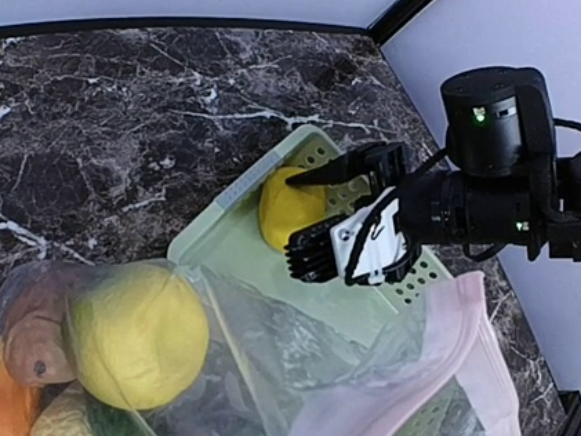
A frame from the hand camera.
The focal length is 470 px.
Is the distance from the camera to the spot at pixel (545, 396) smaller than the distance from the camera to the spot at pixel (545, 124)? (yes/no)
No
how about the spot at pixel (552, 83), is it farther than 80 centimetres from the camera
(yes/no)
No
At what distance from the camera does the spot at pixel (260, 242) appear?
43.5 centimetres
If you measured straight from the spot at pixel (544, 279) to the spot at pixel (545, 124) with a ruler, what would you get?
52.7 centimetres
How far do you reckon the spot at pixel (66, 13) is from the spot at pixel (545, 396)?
80.9 centimetres
